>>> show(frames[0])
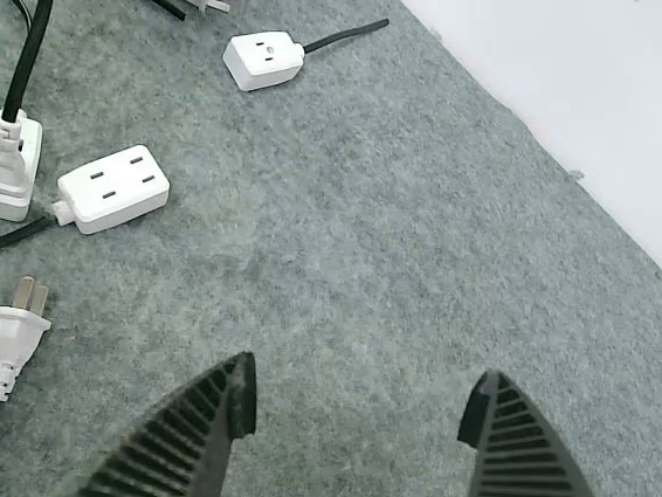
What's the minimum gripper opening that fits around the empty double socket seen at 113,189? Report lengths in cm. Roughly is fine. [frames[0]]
approximately 3cm
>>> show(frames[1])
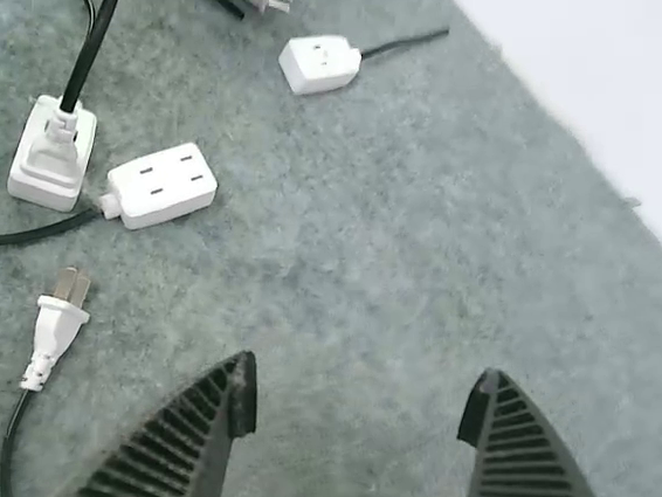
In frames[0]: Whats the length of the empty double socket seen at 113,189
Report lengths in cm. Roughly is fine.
approximately 5cm
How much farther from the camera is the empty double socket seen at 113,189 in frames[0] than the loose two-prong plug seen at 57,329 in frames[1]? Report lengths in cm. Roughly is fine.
4cm
